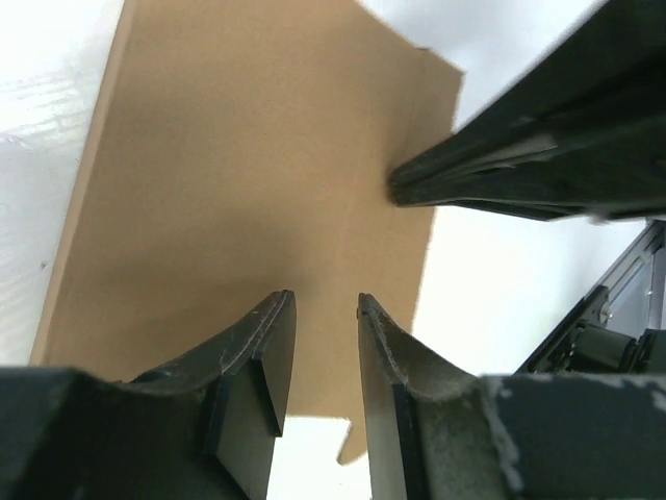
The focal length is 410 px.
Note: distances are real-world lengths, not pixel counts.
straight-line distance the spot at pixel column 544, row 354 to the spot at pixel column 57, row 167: 48 cm
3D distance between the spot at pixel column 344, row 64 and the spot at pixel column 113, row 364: 17 cm
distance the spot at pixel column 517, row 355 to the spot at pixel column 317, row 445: 26 cm
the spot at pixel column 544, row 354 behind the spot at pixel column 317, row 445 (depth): 18 cm
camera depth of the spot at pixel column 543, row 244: 41 cm
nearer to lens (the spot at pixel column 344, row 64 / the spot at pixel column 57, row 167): The spot at pixel column 57, row 167
